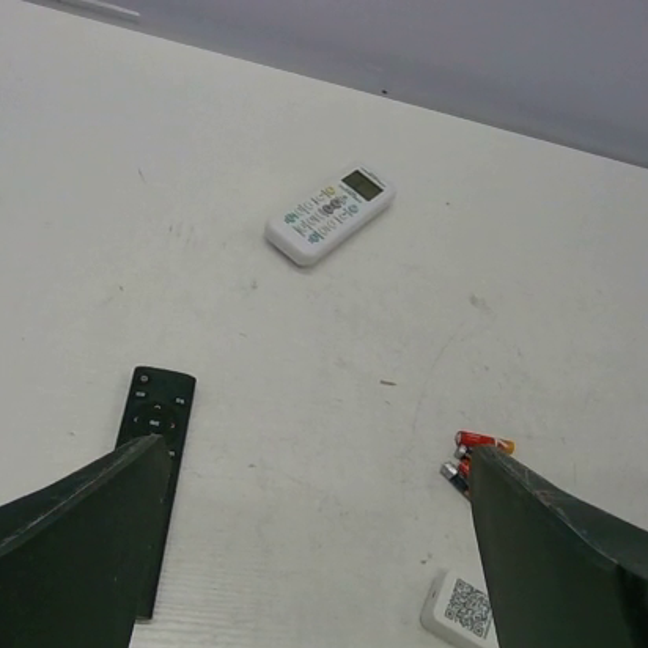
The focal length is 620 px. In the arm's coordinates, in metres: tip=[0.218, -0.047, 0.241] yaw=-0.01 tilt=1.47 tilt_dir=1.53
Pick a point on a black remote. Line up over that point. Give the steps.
Black remote: pixel (159, 401)
Going straight down, the gripper lands at: (203, 636)
Error right in the image ≈ -0.046 m
Error up in the image ≈ 0.130 m
Image right, in the arm's axes = (cos(yaw), sin(yaw)) = (cos(-0.01), sin(-0.01)) = (1.000, -0.010)
Image up, in the arm's axes = (-sin(yaw), cos(yaw)) = (0.010, 1.000)
Move = error right * image right + error up * image up = -0.046 * (1.000, -0.010) + 0.130 * (0.010, 1.000) = (-0.045, 0.130) m
Target = tip + move = (0.218, -0.047) + (-0.045, 0.130) = (0.173, 0.083) m
Length of the move = sqrt((-0.045)^2 + 0.130^2) = 0.138 m
Lined up before the move (within 0.02 m)? 0.138 >= 0.02, so no
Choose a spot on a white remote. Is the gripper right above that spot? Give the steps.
White remote: pixel (316, 224)
Going straight down, the gripper lands at: (203, 636)
Error right in the image ≈ 0.044 m
Error up in the image ≈ 0.304 m
Image right, in the arm's axes = (cos(yaw), sin(yaw)) = (cos(-0.01), sin(-0.01)) = (1.000, -0.010)
Image up, in the arm's axes = (-sin(yaw), cos(yaw)) = (0.010, 1.000)
Move = error right * image right + error up * image up = 0.044 * (1.000, -0.010) + 0.304 * (0.010, 1.000) = (0.047, 0.304) m
Target = tip + move = (0.218, -0.047) + (0.047, 0.304) = (0.265, 0.257) m
Length of the move = sqrt(0.047^2 + 0.304^2) = 0.308 m
Lined up (within 0.02 m)? 0.308 >= 0.02, so no
